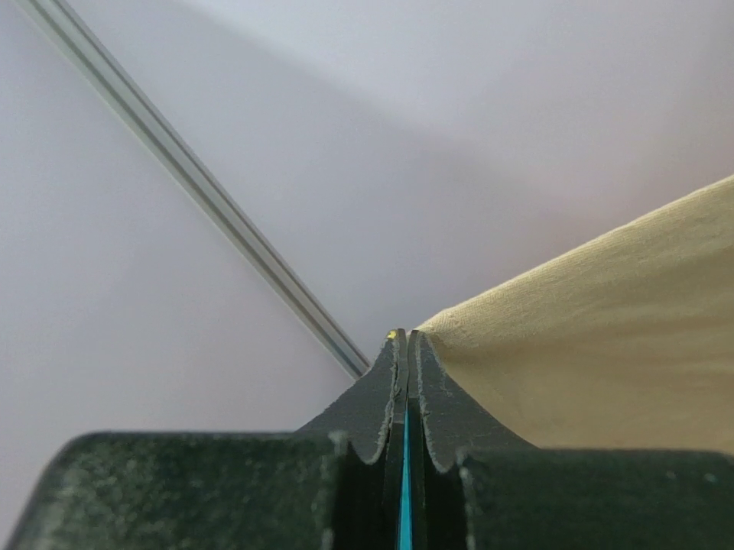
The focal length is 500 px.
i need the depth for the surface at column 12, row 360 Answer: 42.8 cm
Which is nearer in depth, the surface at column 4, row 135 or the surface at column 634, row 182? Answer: The surface at column 4, row 135
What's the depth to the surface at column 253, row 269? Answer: 73.1 cm
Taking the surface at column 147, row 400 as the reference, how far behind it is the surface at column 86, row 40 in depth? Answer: 7.9 cm
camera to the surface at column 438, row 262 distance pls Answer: 75.2 cm
